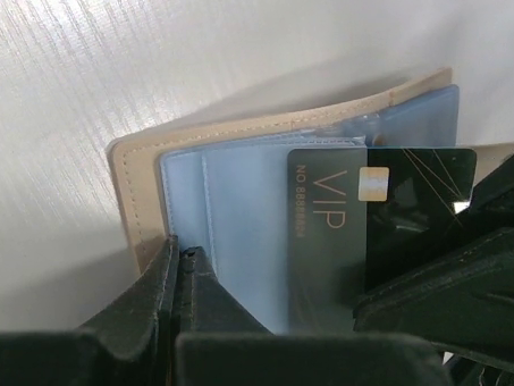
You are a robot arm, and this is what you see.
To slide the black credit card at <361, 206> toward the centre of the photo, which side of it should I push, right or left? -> right
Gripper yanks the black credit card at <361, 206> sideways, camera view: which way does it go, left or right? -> left
